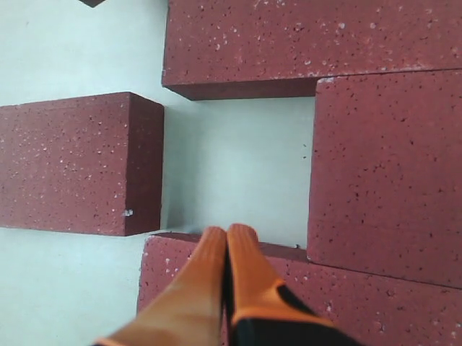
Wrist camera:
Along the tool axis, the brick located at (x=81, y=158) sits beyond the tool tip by 0.185 meters.
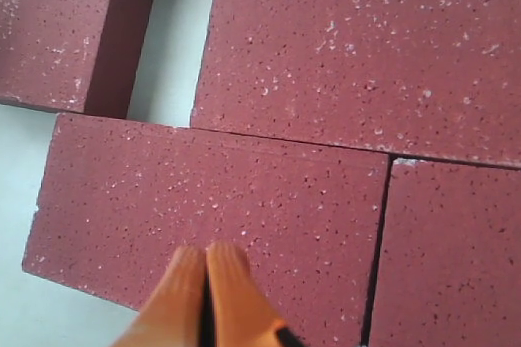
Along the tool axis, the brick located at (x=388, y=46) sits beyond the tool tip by 0.171 meters.
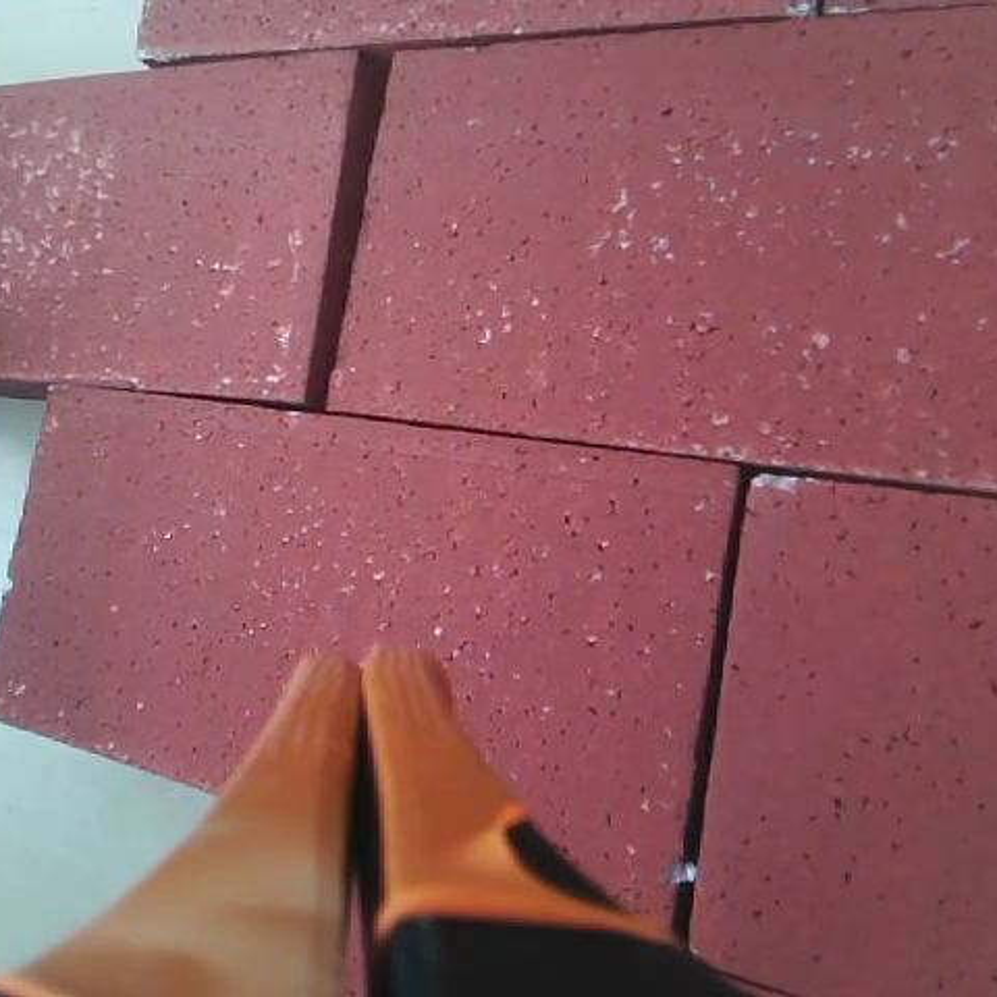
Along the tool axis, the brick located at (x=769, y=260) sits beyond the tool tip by 0.165 meters.
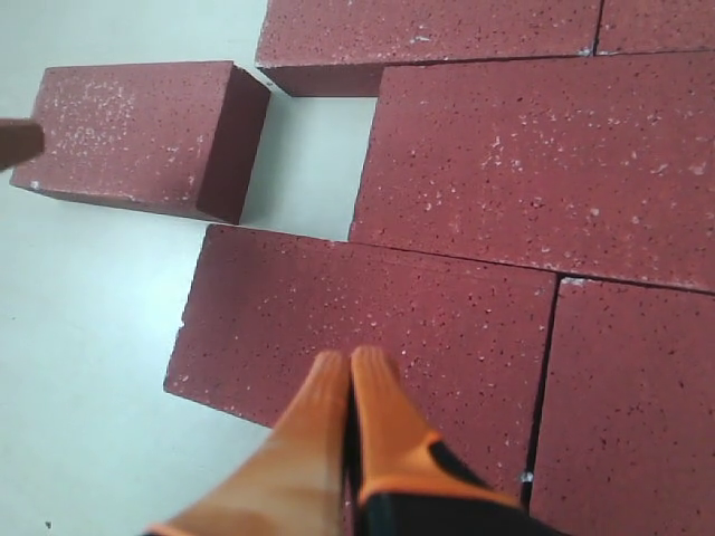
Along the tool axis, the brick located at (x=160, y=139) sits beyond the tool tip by 0.347 meters.
